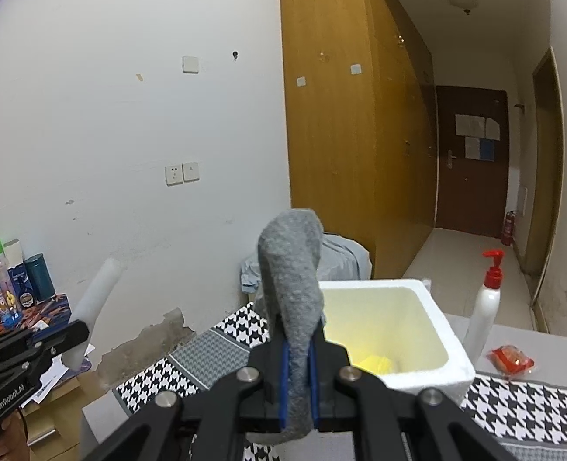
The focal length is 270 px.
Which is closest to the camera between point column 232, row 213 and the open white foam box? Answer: the open white foam box
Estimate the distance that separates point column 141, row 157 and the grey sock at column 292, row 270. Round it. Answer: 1.10 m
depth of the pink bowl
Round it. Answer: I can't spot any pink bowl.
